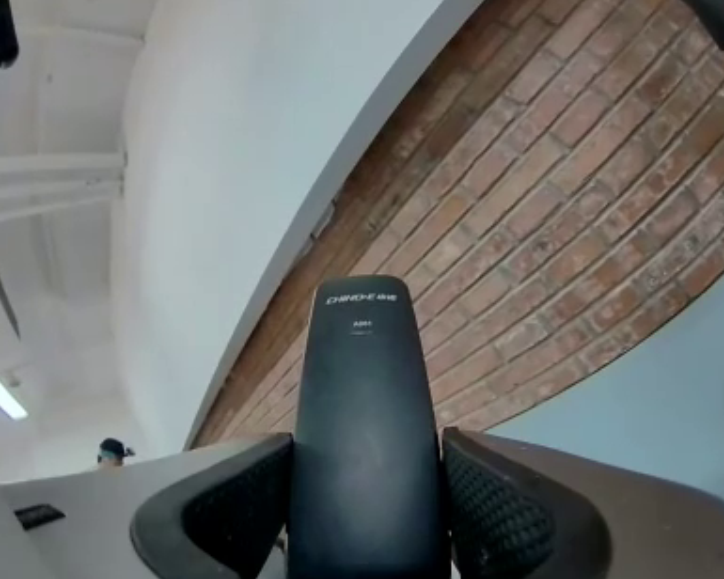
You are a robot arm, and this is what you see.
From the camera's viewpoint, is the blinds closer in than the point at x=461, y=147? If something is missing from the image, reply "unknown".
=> unknown
